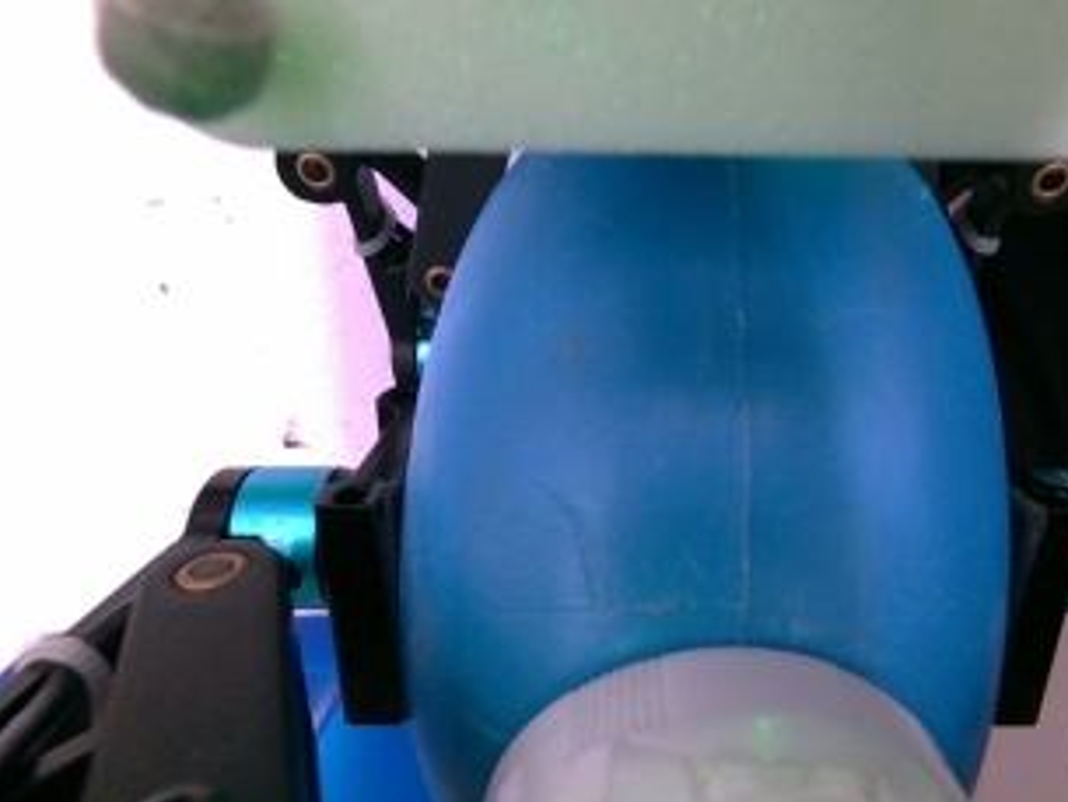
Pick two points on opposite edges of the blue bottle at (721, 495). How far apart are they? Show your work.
Physical span ≈ 5.7 cm
Edges: (407, 495), (1006, 495)
Span in the image = 1006 - 407 = 599 px
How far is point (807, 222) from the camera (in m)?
0.068
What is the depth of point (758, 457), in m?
0.065
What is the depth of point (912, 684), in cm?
6.6
